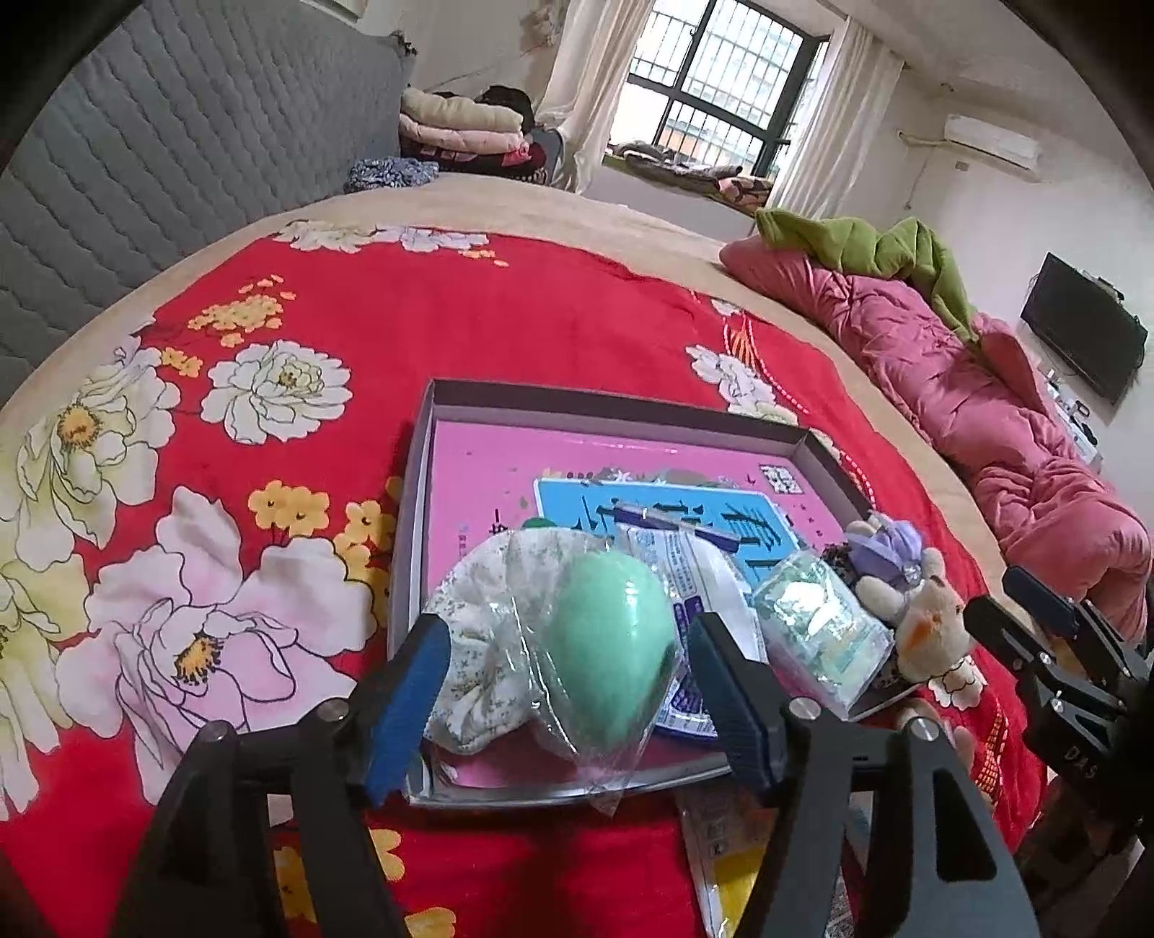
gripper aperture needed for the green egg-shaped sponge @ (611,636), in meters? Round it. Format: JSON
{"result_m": 0.04}
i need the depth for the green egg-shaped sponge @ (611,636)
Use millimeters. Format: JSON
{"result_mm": 120}
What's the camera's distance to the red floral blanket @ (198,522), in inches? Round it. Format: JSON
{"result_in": 6}
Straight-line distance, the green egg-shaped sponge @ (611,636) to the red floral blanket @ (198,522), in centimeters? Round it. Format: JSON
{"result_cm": 19}
